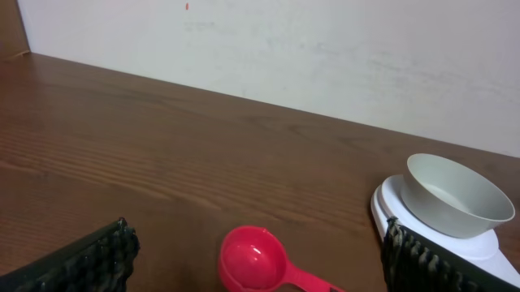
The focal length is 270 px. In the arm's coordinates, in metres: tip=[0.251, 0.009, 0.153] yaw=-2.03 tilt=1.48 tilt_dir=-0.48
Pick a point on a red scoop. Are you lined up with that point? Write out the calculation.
Red scoop: at (253, 261)
Going straight down, the gripper lands: below the picture
Error right in the picture ≈ 0.023 m
Error up in the picture ≈ 0.101 m
Picture right, in the arm's axes = (cos(yaw), sin(yaw)) = (cos(-2.03), sin(-2.03)) = (-0.443, -0.896)
Picture up, in the arm's axes = (-sin(yaw), cos(yaw)) = (0.896, -0.443)
Move = error right × picture right + error up × picture up = 0.023 × (-0.443, -0.896) + 0.101 × (0.896, -0.443) = (0.080, -0.065) m
Goal = tip + move = (0.251, 0.009) + (0.080, -0.065) = (0.331, -0.056) m
Distance to move = √(0.080² + (-0.065)²) = 0.103 m
Lined up (within 0.02 m)? 0.103 ≥ 0.02, so no
